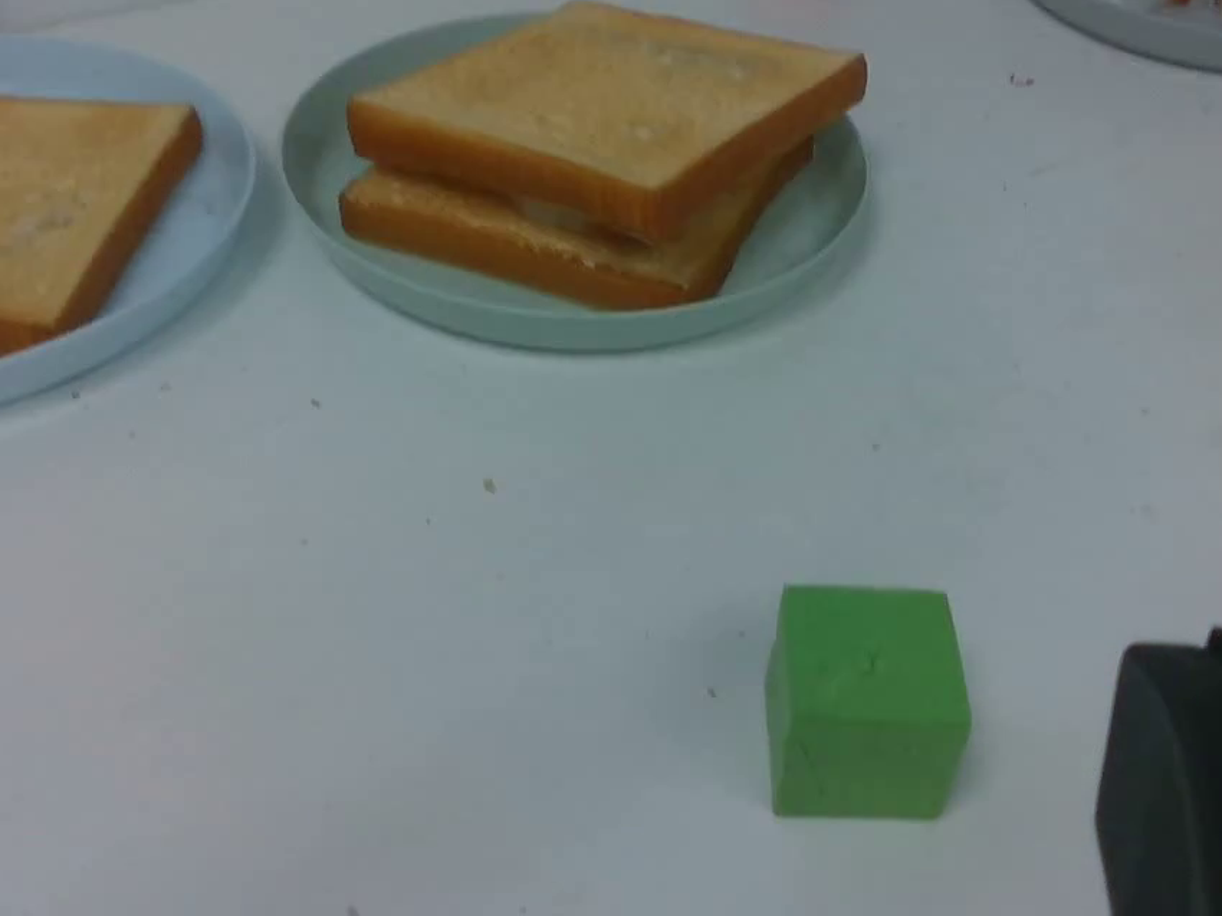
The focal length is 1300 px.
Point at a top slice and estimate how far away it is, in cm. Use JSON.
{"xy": [616, 108], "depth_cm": 37.4}
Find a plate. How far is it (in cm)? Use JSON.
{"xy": [489, 309], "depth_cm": 35.2}
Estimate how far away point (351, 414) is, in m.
0.338
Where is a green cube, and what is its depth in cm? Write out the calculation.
Position in the image: (866, 669)
Edges: (866, 815), (871, 588)
Size in the image = sqrt((871 - 866)^2 + (815 - 588)^2) = 227 px
Actual size ≈ 4.5 cm
Distance = focal length * actual size / size in the image = 1300 * 4.5 / 227 = 25.8 cm
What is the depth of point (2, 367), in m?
0.315
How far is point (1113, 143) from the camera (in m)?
0.486
